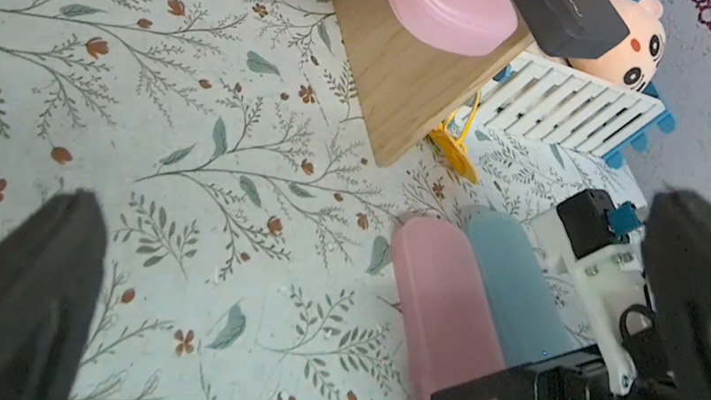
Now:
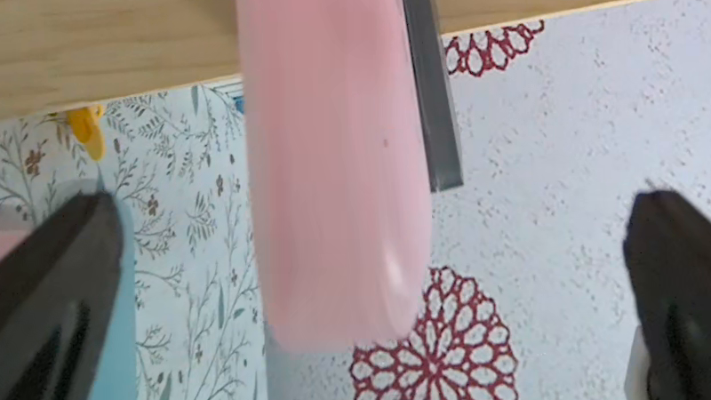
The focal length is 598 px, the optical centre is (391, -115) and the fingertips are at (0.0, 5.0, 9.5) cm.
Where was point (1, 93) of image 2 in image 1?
[395, 134]
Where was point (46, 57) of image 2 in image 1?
[407, 104]
